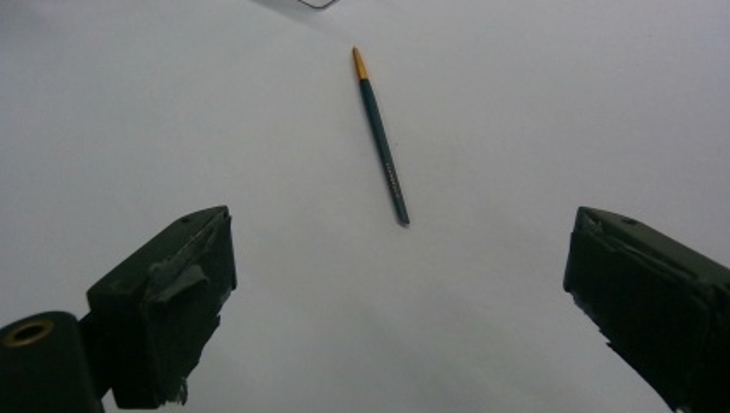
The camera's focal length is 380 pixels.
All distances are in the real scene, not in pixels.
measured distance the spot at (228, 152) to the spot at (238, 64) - 3.3 in
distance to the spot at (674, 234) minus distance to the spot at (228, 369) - 1.0 in
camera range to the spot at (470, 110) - 9.4 in
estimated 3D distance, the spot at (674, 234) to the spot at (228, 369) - 8.9 in
